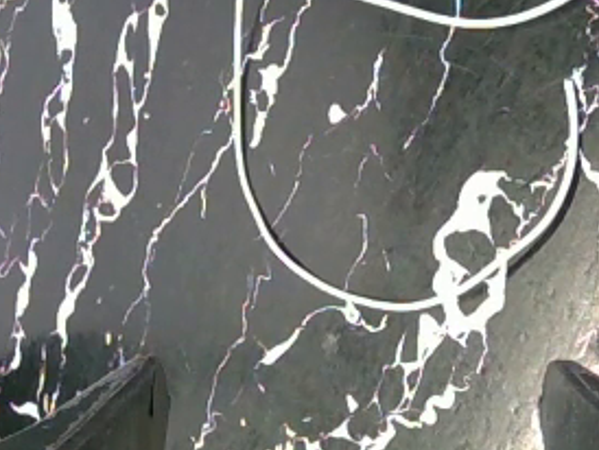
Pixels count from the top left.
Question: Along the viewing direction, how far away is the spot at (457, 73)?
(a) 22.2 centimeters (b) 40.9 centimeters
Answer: a

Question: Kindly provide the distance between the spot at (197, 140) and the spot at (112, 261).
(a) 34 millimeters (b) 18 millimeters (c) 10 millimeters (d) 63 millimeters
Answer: d

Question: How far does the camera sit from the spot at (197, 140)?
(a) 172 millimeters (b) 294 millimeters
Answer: b

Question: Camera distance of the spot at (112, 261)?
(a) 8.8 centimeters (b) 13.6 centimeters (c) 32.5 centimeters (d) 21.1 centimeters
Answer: c

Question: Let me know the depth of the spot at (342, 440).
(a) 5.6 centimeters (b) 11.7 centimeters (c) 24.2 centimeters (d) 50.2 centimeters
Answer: c

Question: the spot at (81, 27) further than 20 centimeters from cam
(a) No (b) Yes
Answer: b

